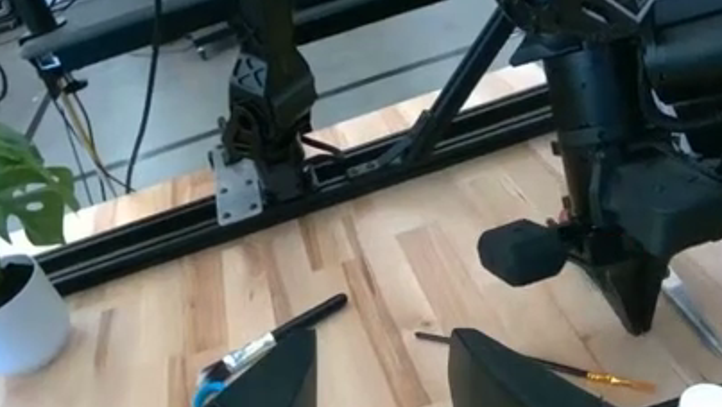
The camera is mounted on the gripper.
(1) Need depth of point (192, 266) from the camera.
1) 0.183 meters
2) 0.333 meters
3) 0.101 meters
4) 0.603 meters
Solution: 4)
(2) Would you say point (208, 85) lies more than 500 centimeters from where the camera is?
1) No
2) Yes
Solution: 1)
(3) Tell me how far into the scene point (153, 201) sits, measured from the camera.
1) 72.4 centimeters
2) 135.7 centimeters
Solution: 1)
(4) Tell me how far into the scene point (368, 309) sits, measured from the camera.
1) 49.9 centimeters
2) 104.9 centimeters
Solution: 1)
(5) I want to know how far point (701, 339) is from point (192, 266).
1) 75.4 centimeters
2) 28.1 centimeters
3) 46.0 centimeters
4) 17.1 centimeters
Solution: 3)
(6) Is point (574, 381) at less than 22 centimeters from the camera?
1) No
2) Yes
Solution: 1)
